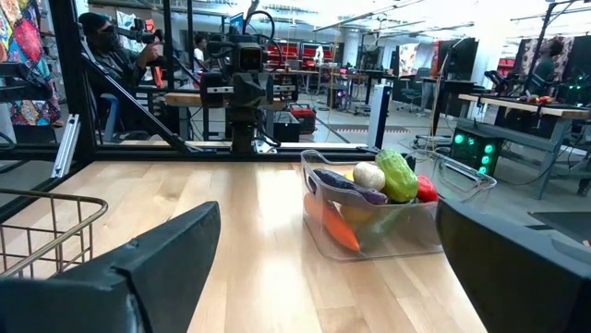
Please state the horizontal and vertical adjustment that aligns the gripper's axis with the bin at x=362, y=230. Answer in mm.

right 78 mm, down 159 mm

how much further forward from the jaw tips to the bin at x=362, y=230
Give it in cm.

24.4 cm

